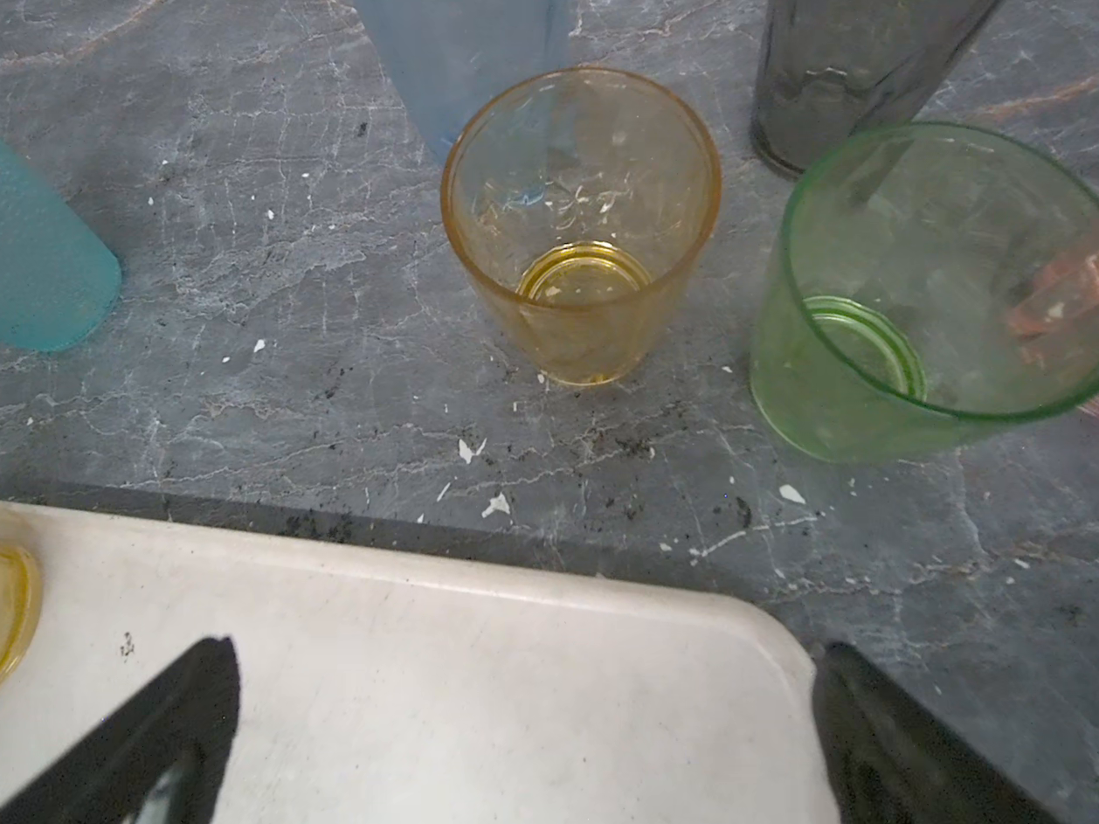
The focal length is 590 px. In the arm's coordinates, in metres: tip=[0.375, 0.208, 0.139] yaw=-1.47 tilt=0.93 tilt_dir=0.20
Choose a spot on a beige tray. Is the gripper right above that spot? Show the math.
Beige tray: pixel (448, 667)
Where the gripper would land: (576, 656)
Error right in the image ~ -0.046 m
Error up in the image ~ -0.003 m
Image right, in the arm's axes = (cos(yaw), sin(yaw)) = (cos(-1.47), sin(-1.47)) = (0.101, -0.995)
Image up, in the arm's axes = (-sin(yaw), cos(yaw)) = (0.995, 0.101)
Move = error right * image right + error up * image up = -0.046 * (0.101, -0.995) + (-0.003) * (0.995, 0.101) = (-0.008, 0.045) m
New position = tip + move = (0.375, 0.208) + (-0.008, 0.045) = (0.367, 0.253) m
Distance to move = sqrt((-0.008)**2 + 0.045**2) = 0.046 m
Lined up (within 0.02 m)? 0.046 >= 0.02, so no
